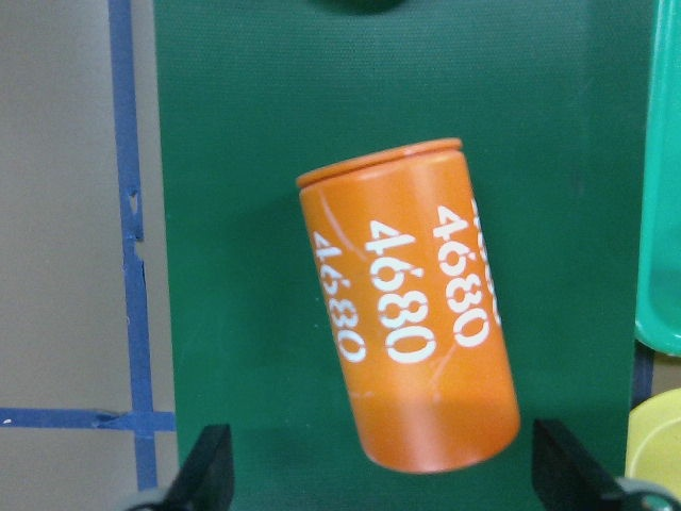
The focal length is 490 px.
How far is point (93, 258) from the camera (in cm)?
23.1
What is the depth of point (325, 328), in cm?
16.1
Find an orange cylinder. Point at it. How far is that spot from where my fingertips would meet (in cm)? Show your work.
Where the fingertips would meet: pixel (379, 433), depth: about 16.0 cm
Orange cylinder: pixel (394, 223), depth: about 11.7 cm
Forward = object depth - fingertip depth = 11.7 - 16.0 = -4.3 cm
Right of the fingertips: about 0.0 cm
Down from the fingertips: about -6.5 cm
Total distance = sqrt(forward^2 + right^2 + down^2) = sqrt((-4.3)^2 + 0.0^2 + (-6.5)^2) = 7.8 cm
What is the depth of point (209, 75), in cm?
14.9
